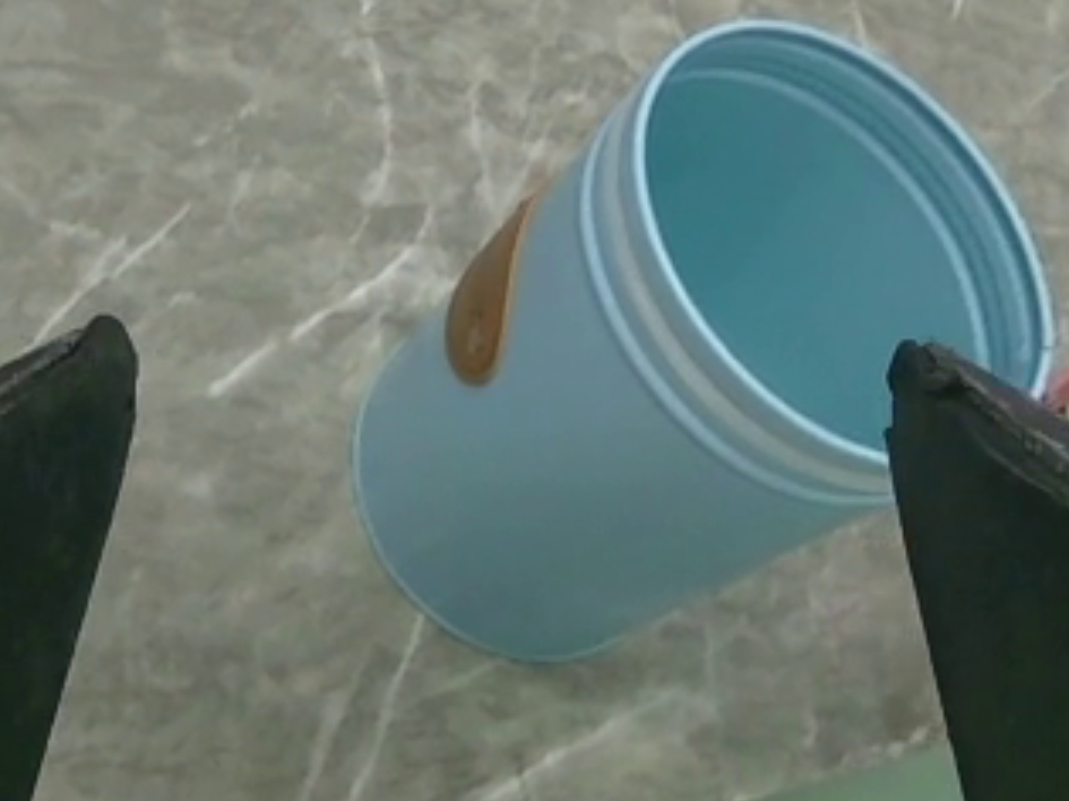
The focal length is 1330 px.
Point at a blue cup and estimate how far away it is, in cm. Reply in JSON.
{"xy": [636, 408], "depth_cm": 25.3}
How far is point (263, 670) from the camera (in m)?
0.33
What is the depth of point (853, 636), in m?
0.42
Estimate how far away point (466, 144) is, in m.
0.44
